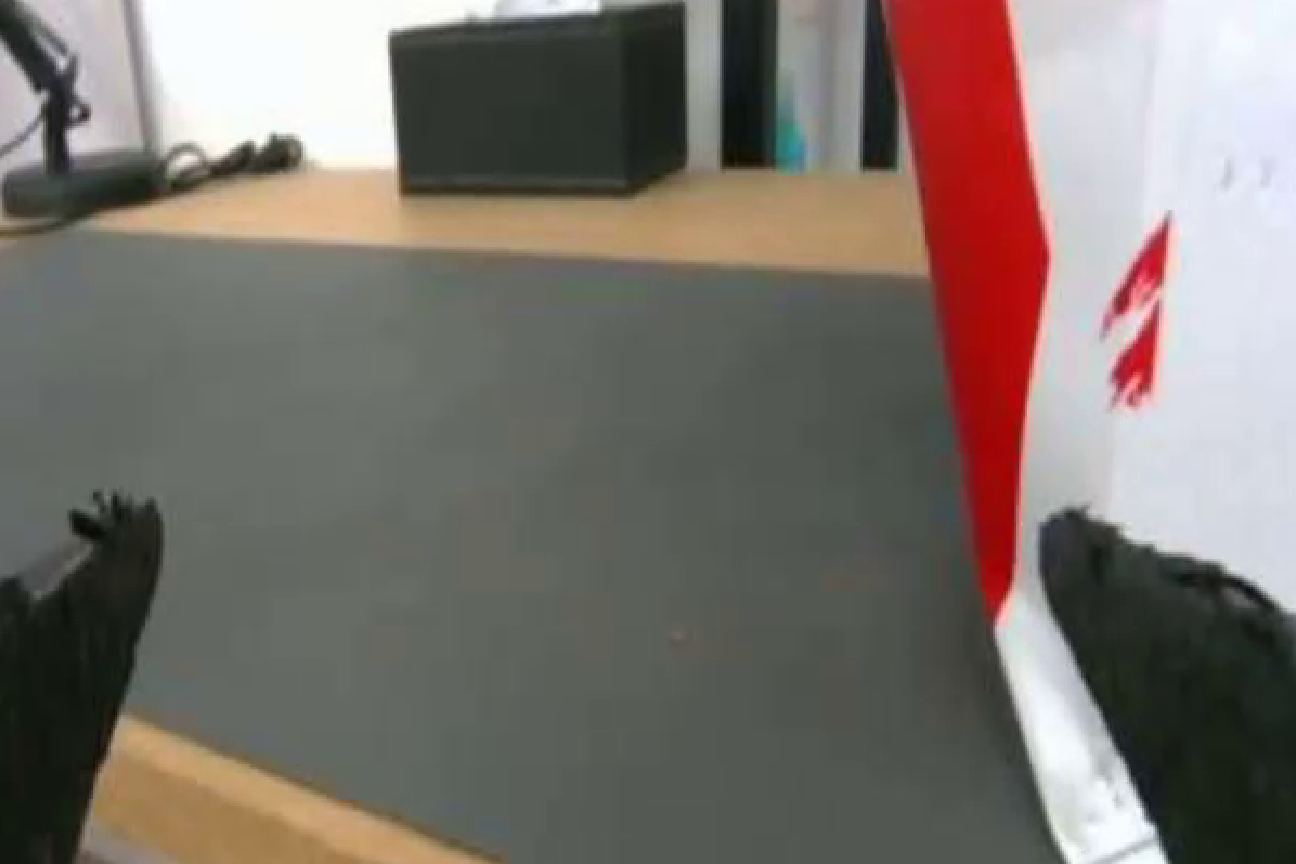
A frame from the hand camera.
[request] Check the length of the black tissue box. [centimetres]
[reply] 22.7 cm
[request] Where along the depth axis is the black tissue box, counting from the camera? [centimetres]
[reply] 78.4 cm
